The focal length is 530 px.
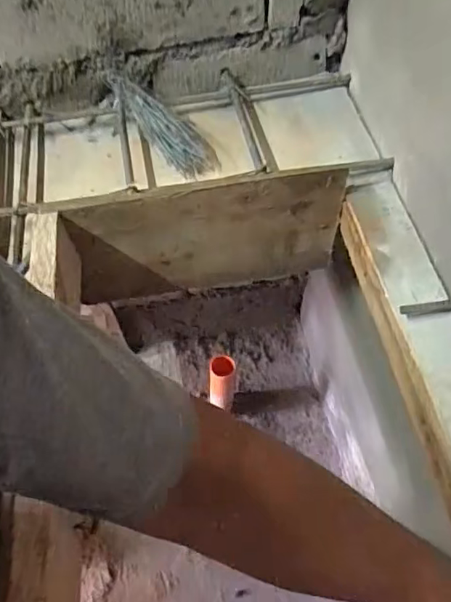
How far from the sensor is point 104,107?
2.710 ft

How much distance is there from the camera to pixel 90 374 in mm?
264

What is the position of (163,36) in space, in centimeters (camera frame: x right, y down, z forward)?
(-9.1, -38.5, 76.7)

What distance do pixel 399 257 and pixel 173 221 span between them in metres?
0.299

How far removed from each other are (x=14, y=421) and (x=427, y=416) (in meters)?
0.465

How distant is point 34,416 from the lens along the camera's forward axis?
0.238m

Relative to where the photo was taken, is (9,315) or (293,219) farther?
(293,219)

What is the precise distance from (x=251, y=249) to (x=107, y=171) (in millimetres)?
257

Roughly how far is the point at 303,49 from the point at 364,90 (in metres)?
0.124

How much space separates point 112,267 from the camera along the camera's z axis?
0.760m

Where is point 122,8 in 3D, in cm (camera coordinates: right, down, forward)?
(-14.9, -42.3, 75.8)

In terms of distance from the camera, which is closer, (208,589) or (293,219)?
(293,219)

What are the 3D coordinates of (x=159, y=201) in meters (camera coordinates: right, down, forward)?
(-0.085, -0.128, 0.676)

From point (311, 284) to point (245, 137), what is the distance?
2.071 ft

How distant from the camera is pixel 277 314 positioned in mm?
1434

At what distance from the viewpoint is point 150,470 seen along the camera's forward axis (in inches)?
11.14

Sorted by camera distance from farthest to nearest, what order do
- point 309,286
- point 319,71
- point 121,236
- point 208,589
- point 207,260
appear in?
point 309,286 → point 208,589 → point 319,71 → point 207,260 → point 121,236

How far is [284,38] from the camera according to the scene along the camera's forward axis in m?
0.847

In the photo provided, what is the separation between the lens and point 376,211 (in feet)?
2.439

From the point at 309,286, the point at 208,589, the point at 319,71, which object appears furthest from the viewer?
the point at 309,286

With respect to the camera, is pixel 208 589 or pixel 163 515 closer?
pixel 163 515

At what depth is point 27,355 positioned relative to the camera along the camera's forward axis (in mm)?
236

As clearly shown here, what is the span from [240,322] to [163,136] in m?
0.760
